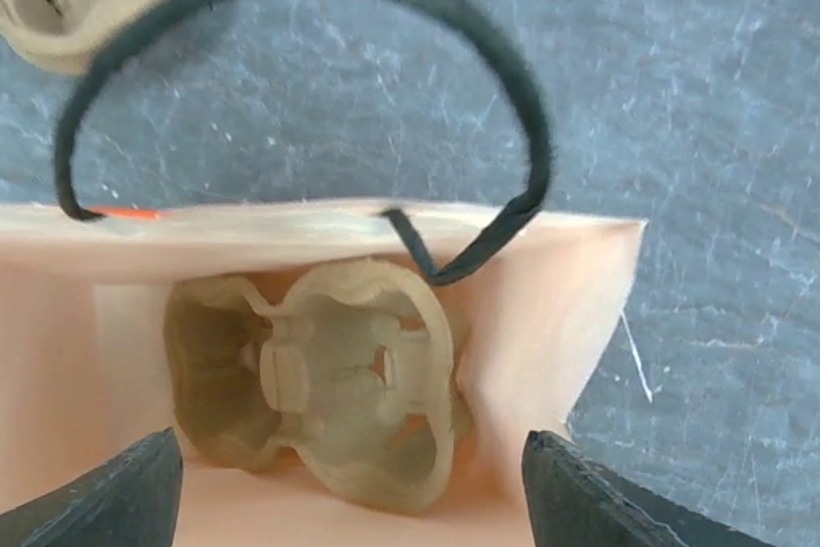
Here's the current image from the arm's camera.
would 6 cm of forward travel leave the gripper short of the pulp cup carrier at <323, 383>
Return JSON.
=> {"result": true}
